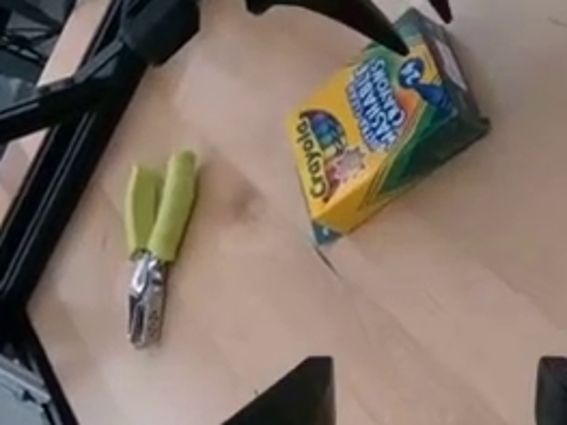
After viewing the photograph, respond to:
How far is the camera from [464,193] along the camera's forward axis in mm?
336

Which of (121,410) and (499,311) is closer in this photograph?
(499,311)

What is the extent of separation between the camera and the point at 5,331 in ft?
2.108

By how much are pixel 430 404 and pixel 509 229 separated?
0.090 metres

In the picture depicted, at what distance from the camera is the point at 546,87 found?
0.318 m

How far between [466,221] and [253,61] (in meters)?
0.226

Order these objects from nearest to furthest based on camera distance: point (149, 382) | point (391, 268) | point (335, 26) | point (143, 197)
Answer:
point (391, 268), point (335, 26), point (149, 382), point (143, 197)

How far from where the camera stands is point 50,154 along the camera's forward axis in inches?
25.50

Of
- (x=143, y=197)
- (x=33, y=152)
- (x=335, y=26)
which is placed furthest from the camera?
(x=33, y=152)

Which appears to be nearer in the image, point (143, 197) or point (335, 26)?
point (335, 26)

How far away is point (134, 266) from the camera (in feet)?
1.659

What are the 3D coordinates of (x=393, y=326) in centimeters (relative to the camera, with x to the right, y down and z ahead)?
(5.6, 5.7, 34.5)

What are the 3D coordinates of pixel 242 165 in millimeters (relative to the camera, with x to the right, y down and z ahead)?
(-25, -30, 474)

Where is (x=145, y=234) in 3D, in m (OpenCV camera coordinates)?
(-0.094, 0.016, 0.509)

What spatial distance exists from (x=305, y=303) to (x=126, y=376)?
18.0 centimetres

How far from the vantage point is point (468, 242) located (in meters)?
0.325

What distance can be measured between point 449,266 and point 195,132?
256mm

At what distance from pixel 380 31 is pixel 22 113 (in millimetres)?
361

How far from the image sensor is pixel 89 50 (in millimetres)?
647

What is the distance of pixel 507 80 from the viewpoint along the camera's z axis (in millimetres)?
335

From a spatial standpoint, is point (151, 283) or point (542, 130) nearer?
point (542, 130)

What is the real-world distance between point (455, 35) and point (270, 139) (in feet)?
0.468

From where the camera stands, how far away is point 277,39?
0.483 meters
